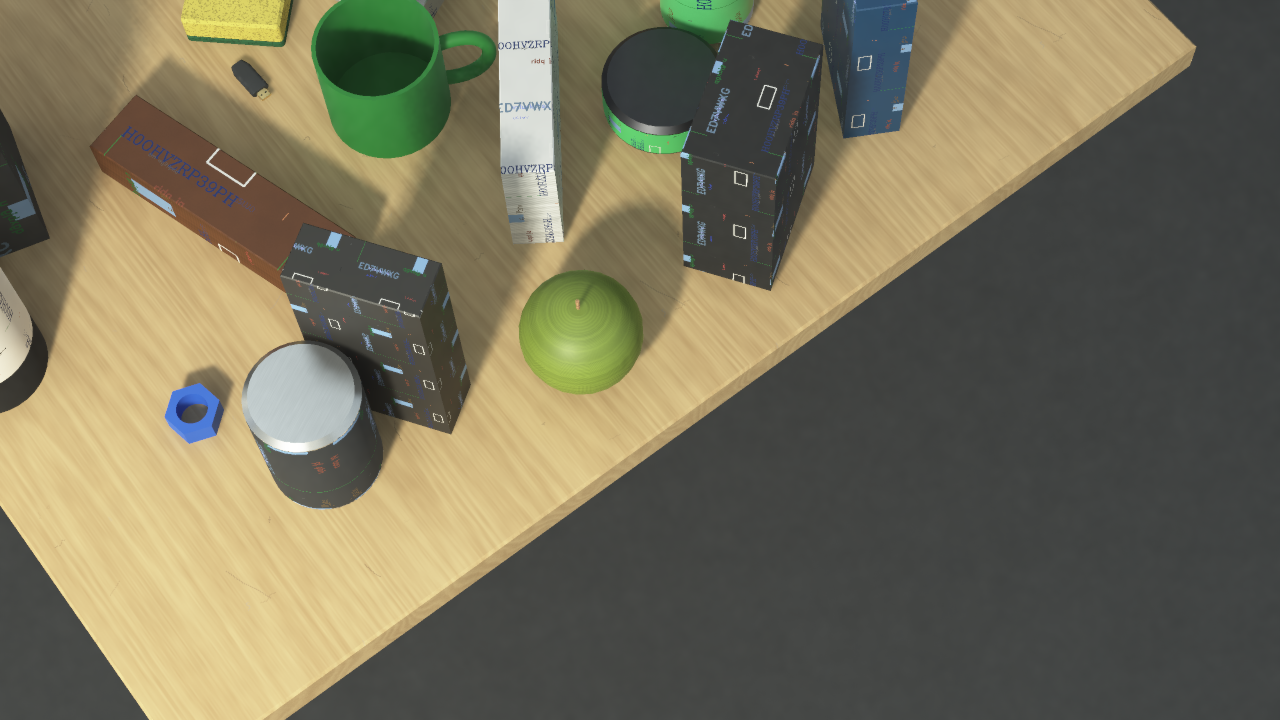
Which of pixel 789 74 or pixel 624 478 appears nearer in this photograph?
pixel 789 74

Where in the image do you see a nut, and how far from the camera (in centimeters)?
(187, 400), 156.2 centimeters

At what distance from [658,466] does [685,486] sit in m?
0.032

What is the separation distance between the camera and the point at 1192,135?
2.327 meters

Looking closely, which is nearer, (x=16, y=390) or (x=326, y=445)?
(x=326, y=445)

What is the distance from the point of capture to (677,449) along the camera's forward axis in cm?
221.1

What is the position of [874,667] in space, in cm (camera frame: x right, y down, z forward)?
(20.9, 27.4, 212.1)

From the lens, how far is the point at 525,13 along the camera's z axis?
1565 millimetres

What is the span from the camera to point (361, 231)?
1618mm

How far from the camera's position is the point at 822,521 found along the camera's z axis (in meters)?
2.178

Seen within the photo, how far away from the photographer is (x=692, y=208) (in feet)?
4.981

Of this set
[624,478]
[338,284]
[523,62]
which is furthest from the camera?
[624,478]

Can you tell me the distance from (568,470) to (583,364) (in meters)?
0.078

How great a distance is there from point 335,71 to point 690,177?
0.307m

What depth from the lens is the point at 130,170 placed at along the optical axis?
159.9cm

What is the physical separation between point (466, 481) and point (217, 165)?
27.6 cm

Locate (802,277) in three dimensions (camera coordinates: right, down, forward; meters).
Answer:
(0.109, -0.055, 1.595)

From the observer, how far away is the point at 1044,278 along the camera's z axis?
2270mm
